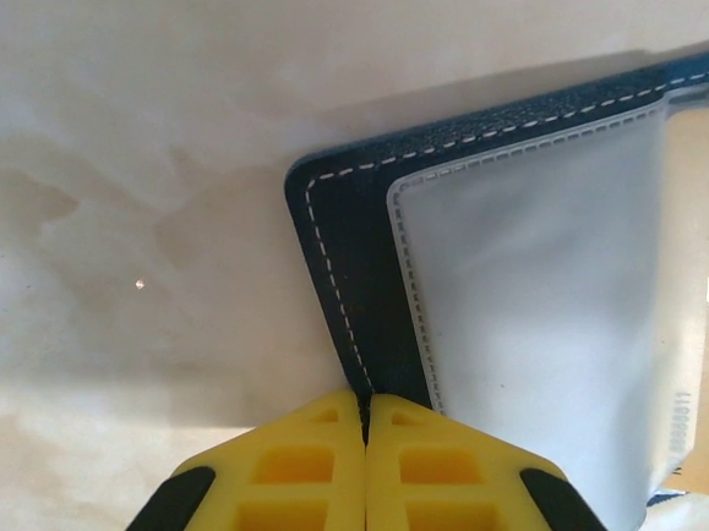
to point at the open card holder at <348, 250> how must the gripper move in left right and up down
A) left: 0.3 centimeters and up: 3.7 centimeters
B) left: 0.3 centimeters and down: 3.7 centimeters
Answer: A
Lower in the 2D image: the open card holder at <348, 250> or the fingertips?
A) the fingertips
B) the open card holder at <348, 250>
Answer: A
